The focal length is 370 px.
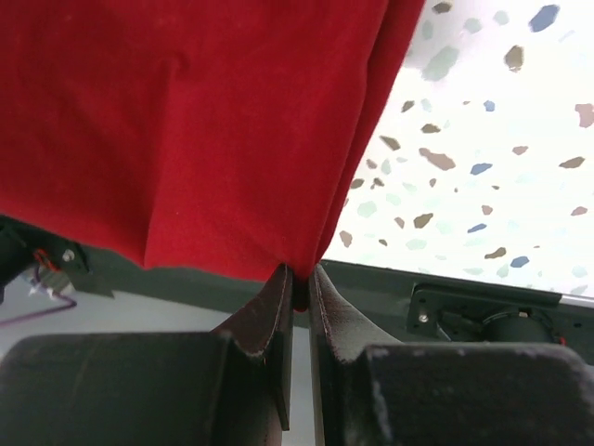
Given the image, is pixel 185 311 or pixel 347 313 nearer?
pixel 347 313

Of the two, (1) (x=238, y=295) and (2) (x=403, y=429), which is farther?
(1) (x=238, y=295)

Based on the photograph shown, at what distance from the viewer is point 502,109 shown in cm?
25.5

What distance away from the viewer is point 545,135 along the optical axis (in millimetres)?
258

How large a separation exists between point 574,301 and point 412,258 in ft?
0.501

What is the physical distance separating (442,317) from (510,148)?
0.184 m

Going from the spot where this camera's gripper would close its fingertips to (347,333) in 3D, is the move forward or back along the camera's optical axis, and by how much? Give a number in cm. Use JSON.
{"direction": "back", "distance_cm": 7.0}

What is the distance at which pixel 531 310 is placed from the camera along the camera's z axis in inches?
13.53

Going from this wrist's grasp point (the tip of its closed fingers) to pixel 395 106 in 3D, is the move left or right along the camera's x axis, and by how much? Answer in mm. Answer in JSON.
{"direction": "right", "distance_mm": 70}

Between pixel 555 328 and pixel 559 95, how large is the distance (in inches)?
8.89

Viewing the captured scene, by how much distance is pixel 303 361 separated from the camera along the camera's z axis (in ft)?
1.614

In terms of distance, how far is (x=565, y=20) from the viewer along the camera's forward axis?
218 mm

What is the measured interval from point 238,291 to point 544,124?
1.128 ft

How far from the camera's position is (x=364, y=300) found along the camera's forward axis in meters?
0.398

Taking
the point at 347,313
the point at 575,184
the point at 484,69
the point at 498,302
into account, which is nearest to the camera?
the point at 347,313

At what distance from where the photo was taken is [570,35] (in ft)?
0.726

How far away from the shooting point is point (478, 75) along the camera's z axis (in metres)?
0.246

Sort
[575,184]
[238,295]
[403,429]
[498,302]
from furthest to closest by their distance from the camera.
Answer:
[238,295], [498,302], [575,184], [403,429]

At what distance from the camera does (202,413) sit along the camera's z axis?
0.030 metres

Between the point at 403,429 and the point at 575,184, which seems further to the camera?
the point at 575,184

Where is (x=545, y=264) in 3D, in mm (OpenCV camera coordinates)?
(214, 31, 321)

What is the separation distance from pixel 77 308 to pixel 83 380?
2.101 feet

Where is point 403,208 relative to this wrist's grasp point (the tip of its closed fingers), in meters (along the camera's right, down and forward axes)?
(0.089, -0.036, 0.173)

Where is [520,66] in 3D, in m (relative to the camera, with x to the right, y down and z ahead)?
(0.142, -0.107, 0.237)

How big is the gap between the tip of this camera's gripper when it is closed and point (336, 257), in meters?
0.229

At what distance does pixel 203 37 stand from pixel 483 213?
0.256m

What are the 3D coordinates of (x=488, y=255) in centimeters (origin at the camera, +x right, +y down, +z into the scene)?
(16.7, 2.4, 32.9)
